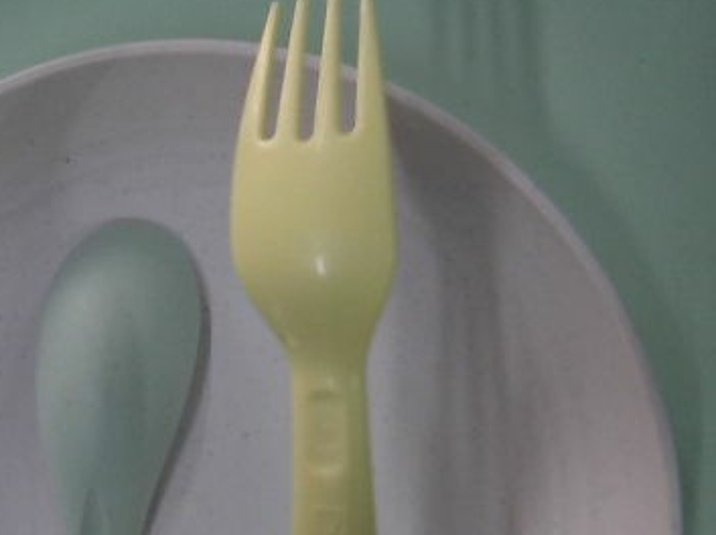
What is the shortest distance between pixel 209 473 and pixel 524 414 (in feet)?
0.227

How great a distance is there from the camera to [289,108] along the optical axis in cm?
15.8

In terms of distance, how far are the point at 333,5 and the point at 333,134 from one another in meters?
0.038

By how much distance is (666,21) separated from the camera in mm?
215

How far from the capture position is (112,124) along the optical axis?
19.9 cm

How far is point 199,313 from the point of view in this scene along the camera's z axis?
0.668 feet

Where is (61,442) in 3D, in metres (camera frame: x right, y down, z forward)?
(-0.063, 0.037, 0.194)

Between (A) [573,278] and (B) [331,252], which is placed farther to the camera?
(A) [573,278]

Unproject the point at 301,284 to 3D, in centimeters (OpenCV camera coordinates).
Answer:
(-0.9, 0.3, 15.1)

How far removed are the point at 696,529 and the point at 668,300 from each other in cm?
5.0

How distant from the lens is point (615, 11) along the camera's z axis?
0.706ft

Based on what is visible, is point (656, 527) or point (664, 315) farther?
point (664, 315)

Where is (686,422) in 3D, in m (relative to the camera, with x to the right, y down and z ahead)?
(0.071, 0.034, 0.211)

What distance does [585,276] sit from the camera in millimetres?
189

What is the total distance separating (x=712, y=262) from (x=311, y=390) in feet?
0.347

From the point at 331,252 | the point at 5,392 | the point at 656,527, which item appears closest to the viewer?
the point at 331,252

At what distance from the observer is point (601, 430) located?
0.638 ft

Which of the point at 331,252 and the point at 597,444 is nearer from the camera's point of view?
the point at 331,252

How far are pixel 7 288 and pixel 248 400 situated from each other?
0.061 m

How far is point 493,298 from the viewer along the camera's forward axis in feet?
0.663

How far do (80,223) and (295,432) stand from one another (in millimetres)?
85

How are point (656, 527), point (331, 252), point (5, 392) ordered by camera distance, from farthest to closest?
1. point (5, 392)
2. point (656, 527)
3. point (331, 252)

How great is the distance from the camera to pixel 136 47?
0.614 feet
